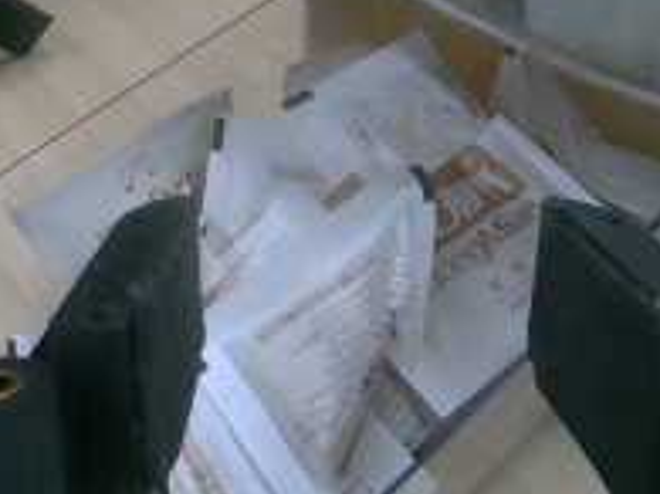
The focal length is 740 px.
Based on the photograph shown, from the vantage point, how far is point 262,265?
17.7 centimetres

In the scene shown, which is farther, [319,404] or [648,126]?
[648,126]

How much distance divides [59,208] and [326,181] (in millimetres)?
71

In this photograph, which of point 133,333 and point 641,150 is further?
point 641,150

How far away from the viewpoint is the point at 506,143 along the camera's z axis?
0.622ft

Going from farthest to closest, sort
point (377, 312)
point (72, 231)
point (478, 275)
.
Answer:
point (72, 231)
point (478, 275)
point (377, 312)

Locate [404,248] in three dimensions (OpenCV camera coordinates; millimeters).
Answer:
(15, 0, 150)

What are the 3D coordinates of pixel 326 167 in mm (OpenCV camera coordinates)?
(-1, -22, 198)

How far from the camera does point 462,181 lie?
185 millimetres

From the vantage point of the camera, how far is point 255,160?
0.655 ft

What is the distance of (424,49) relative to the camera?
21.1 centimetres

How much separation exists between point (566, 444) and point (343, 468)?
84mm

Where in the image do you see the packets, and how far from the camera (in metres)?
[330, 285], 0.160 metres

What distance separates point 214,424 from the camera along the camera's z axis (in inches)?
6.26

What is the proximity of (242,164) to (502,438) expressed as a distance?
0.314 feet

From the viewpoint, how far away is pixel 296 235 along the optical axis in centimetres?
18.0

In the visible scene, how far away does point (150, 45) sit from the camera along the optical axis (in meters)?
0.325

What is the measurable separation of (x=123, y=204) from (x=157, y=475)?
0.136 meters
